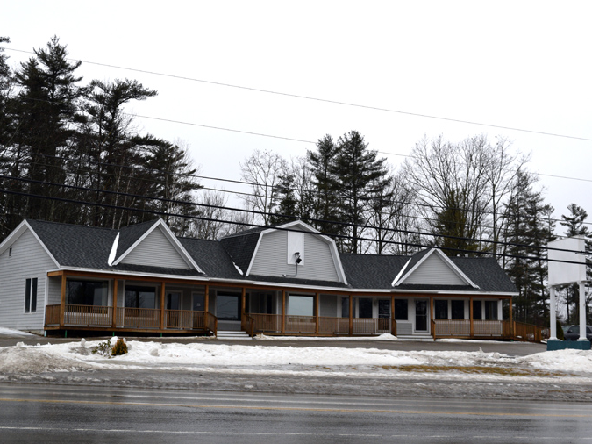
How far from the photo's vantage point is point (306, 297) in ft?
137

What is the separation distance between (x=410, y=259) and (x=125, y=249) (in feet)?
65.3

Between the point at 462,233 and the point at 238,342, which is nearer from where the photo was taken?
the point at 238,342

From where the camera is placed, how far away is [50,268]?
3337cm

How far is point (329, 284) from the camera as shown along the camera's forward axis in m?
41.8

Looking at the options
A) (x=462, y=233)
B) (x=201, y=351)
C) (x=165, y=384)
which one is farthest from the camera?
(x=462, y=233)

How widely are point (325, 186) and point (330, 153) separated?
138 inches

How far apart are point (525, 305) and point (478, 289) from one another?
2435cm

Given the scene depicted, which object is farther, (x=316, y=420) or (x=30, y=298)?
(x=30, y=298)

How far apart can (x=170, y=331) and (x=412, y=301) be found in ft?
55.2

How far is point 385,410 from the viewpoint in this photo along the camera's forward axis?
13.3 metres

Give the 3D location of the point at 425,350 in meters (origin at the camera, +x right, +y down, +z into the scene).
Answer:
(5.81, 5.75, 32.06)

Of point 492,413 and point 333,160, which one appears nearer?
point 492,413

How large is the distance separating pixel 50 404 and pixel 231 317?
93.1 feet

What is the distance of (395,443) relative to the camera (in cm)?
904

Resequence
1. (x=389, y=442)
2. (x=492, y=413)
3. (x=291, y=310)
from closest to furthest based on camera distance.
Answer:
(x=389, y=442) → (x=492, y=413) → (x=291, y=310)

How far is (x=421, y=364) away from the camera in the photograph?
1017 inches

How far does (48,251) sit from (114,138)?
20.5m

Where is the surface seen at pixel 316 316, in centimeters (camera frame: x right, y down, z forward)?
(115, 539, 4094)

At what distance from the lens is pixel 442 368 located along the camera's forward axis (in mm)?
25029

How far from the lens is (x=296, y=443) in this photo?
8.67 meters

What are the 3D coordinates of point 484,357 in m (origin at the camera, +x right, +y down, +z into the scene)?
(7.46, 5.36, 28.37)

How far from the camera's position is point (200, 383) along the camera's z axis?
17.6 metres
